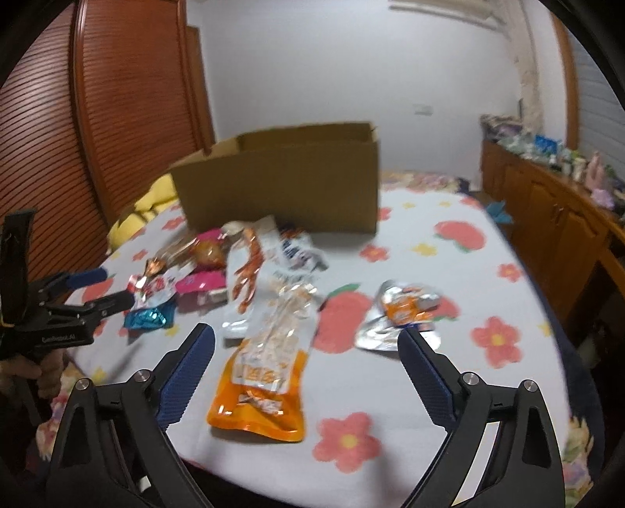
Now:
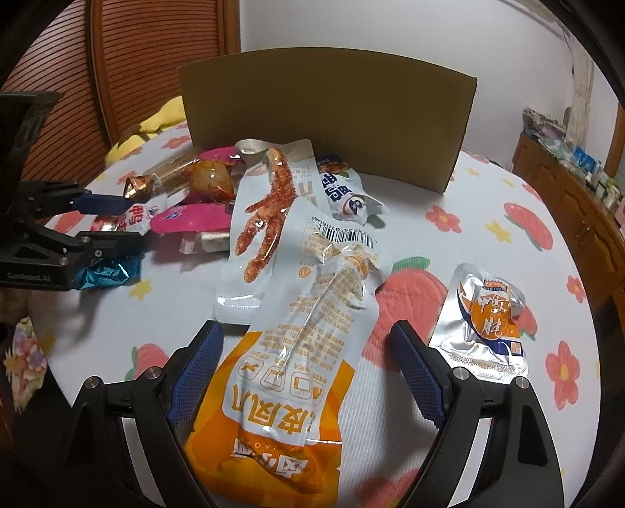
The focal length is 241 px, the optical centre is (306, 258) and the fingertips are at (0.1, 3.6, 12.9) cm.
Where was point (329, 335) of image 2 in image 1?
[287, 334]
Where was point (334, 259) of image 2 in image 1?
[286, 293]
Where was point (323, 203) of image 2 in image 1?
[283, 261]
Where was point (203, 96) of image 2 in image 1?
[193, 190]
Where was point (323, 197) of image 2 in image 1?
[283, 257]
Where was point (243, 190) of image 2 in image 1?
[231, 260]
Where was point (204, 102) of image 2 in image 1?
[194, 195]
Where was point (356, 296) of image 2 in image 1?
[301, 311]
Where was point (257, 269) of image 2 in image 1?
[245, 306]
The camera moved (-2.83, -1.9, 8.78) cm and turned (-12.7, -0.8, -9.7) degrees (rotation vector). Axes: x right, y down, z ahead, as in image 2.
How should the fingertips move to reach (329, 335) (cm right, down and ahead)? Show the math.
In image 1: (287, 334)
Lens distortion: small
With the camera's turn undone = (287, 334) rotated by (12.7, 0.8, 9.7) degrees = (284, 275)
Disparity in y = 275 - 335 = -60 px
Pixels from centre = 275 - 258 = 17 px
Depth = (focal length · move down - pixels from centre · move ahead) / disparity = (241 · (-1.9) - 17 · 8.78) / (-60) = (-457.9 - 149.26) / (-60) = -607.16 / (-60) = 10.1 cm
Right of the camera = (x - centre x) · depth / focal length = (329 - 306) · 10.1 / 241 = 1.0 cm
Down from the camera = (y - centre y) · depth / focal length = (335 - 258) · 10.1 / 241 = 3.2 cm
From the fingertips = (right, down, depth) - fingertips = (1.0, 3.2, 10.1) - (0.1, 3.6, 12.9) = (0.9, -0.4, -2.8) cm
Between the fingers? maybe
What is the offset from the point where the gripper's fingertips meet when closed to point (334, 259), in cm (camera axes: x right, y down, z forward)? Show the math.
In image 1: (286, 293)
Lens distortion: small
With the camera's turn undone = (286, 293) rotated by (12.7, 0.8, 9.7) degrees = (288, 236)
Disparity in x = 288 - 334 = -46 px
Pixels from centre = 288 - 306 = -18 px
Depth = (focal length · move right - pixels from centre · move ahead) / disparity = (241 · (-2.83) - (-18) · 8.78) / (-46) = (-682.03 - (-158.04)) / (-46) = -523.99 / (-46) = 11.4 cm
Right of the camera = (x - centre x) · depth / focal length = (334 - 306) · 11.4 / 241 = 1.3 cm
Down from the camera = (y - centre y) · depth / focal length = (259 - 258) · 11.4 / 241 = 0.0 cm
From the fingertips = (right, down, depth) - fingertips = (1.3, 0.0, 11.4) - (0.1, 3.6, 12.9) = (1.2, -3.6, -1.5) cm
Between the fingers? no
